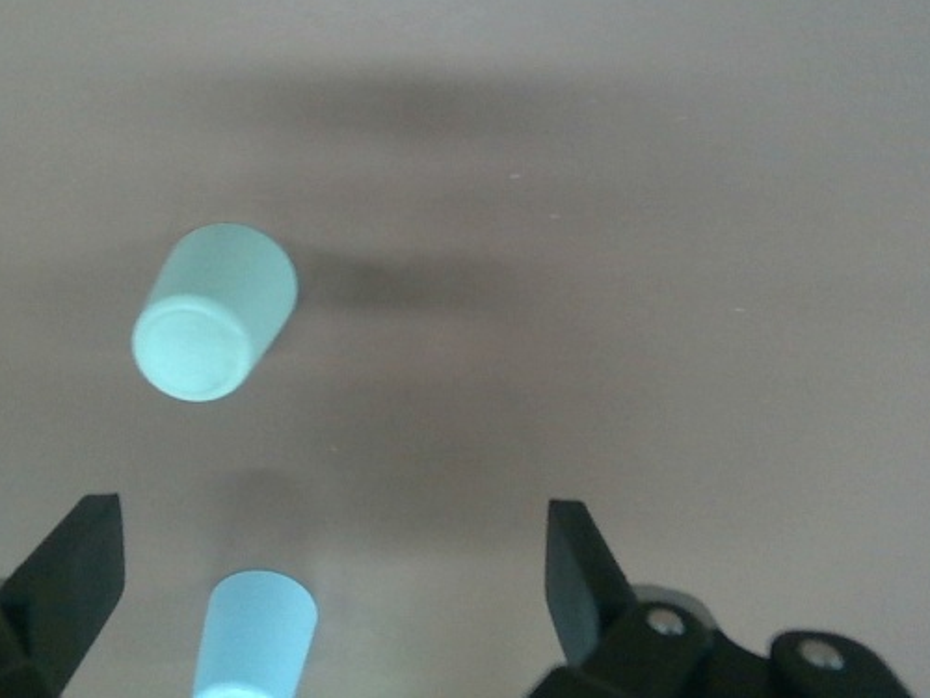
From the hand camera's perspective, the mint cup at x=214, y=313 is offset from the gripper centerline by 1.4 cm up.
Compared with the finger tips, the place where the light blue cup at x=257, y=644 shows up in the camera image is lower.
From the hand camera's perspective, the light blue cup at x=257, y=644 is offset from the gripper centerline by 21.3 cm down.
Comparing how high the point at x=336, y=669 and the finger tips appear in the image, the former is lower.
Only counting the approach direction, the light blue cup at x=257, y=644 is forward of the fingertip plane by 25.6 cm.
